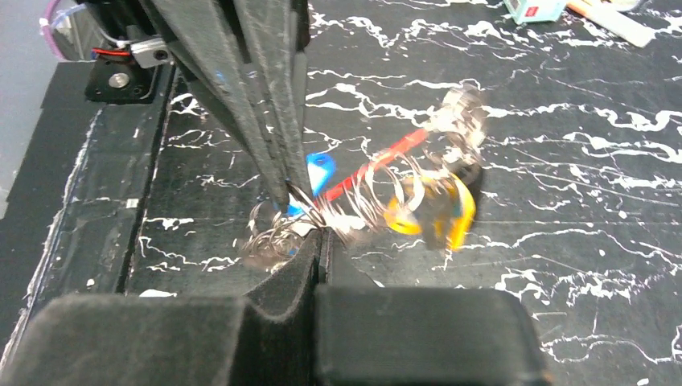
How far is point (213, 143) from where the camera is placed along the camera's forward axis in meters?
0.35

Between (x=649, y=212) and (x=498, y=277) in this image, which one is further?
(x=649, y=212)

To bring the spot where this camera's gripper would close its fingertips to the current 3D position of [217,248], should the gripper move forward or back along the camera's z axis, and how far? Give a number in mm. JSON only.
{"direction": "forward", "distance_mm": 154}

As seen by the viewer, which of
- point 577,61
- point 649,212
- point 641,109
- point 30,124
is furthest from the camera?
point 577,61

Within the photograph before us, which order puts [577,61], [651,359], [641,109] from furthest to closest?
1. [577,61]
2. [641,109]
3. [651,359]

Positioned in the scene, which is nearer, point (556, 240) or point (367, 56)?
point (556, 240)

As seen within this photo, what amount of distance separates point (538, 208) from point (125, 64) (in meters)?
0.45

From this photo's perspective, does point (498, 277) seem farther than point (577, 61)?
No

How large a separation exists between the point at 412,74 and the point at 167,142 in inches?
10.65

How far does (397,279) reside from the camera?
0.30 meters

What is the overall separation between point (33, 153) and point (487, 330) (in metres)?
0.44

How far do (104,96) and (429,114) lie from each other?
1.121 feet

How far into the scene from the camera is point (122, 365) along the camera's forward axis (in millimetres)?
29

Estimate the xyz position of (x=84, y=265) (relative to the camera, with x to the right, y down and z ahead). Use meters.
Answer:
(-0.220, 0.059, 0.296)

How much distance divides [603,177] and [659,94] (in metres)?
0.14

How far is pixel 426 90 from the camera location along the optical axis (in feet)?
1.25

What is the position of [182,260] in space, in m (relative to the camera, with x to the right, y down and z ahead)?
(-0.136, 0.055, 0.298)

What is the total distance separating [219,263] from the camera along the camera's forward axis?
297 millimetres

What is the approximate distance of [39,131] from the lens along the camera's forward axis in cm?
34.7

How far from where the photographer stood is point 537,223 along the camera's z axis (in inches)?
12.59

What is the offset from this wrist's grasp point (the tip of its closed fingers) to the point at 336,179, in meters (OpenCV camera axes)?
(0.003, -0.034, 0.184)

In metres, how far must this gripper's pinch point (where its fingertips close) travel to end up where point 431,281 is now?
0.18

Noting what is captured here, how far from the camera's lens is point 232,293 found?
28.7 cm

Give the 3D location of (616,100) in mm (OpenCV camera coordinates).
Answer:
(306, -107, 384)

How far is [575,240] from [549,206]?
0.123ft

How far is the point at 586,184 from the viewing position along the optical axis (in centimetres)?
33.8

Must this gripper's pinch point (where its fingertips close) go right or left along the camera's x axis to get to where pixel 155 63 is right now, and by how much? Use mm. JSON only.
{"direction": "left", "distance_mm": 75}
